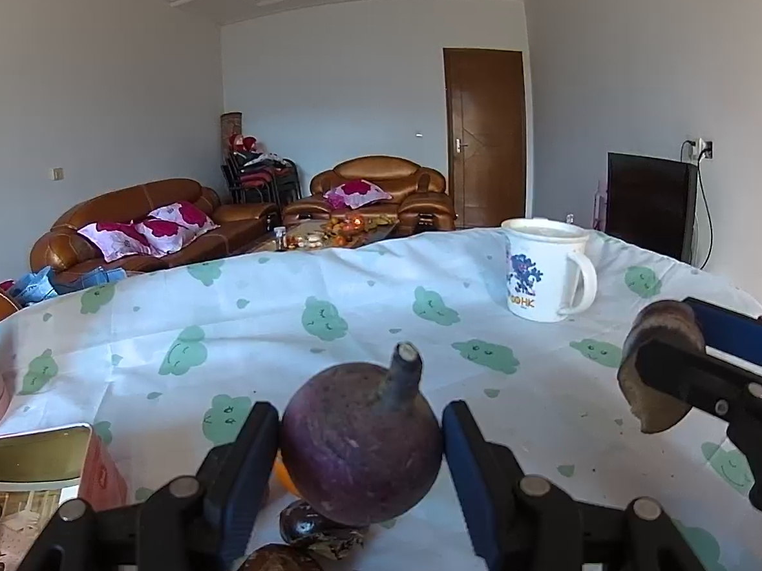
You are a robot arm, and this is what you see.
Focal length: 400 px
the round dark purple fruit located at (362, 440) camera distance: 3.8 in
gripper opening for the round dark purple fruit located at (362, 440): 1.7 in
